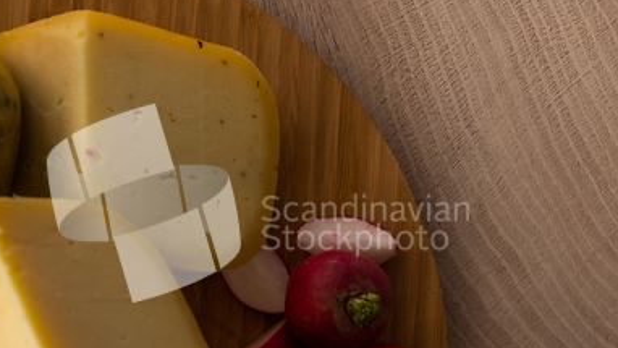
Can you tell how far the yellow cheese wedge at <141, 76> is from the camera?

21.8 cm.

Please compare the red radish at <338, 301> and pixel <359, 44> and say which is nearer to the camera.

The red radish at <338, 301>.

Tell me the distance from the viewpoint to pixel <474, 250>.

25.7 cm.

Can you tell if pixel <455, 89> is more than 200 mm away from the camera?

Yes.

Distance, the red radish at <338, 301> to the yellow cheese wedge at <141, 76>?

9.4 cm.

